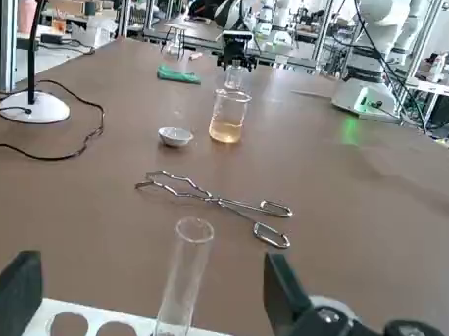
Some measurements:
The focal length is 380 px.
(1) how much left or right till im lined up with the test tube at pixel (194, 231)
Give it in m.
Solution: Roughly 0.017 meters right for the test tube at pixel (194, 231).
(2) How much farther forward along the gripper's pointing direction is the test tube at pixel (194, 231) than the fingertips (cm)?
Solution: About 3.0 centimeters, forward only.
